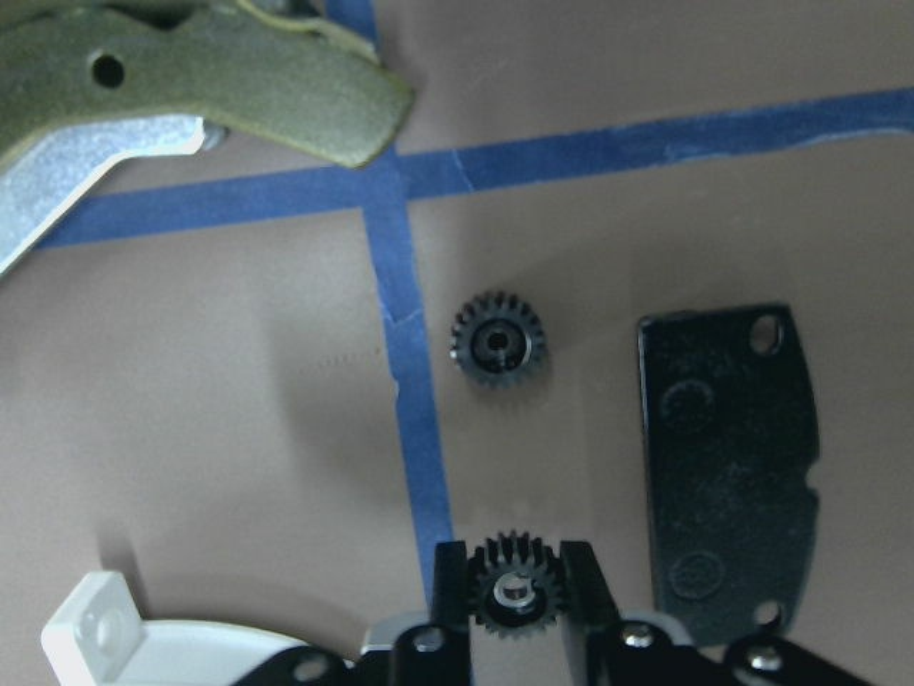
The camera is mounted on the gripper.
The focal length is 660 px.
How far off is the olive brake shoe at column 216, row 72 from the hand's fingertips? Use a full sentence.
The olive brake shoe at column 216, row 72 lies roughly 12.8 centimeters from the fingertips.
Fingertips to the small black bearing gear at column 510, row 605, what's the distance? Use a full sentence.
The small black bearing gear at column 510, row 605 is located 1.5 centimeters from the end effector's fingertips.
